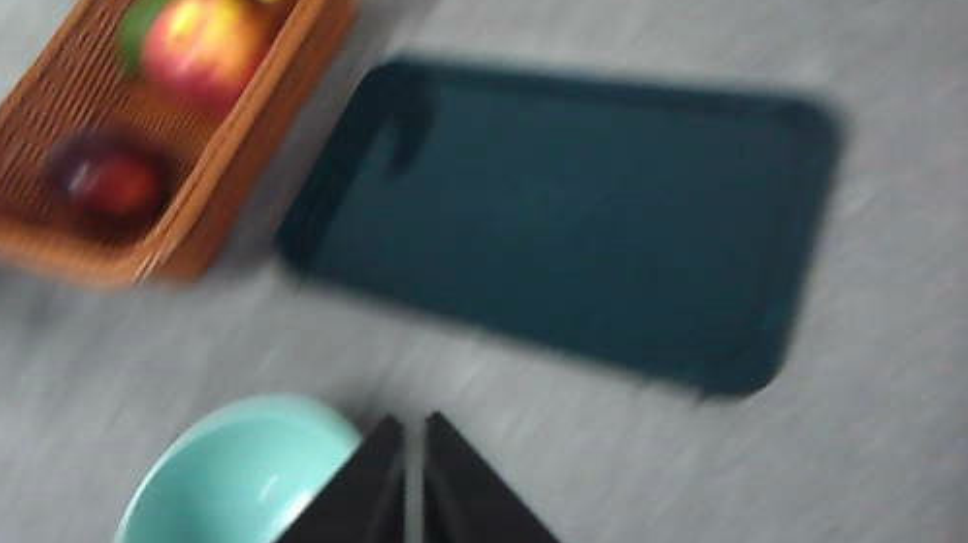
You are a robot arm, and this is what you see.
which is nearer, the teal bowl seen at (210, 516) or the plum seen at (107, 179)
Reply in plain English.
The teal bowl is closest.
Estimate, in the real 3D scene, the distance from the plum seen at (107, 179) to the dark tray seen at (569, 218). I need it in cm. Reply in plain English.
Estimated: 26.1cm.
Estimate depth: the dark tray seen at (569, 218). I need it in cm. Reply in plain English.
Approximately 43.3cm.
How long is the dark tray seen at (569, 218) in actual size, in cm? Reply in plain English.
It's about 26.8cm long.
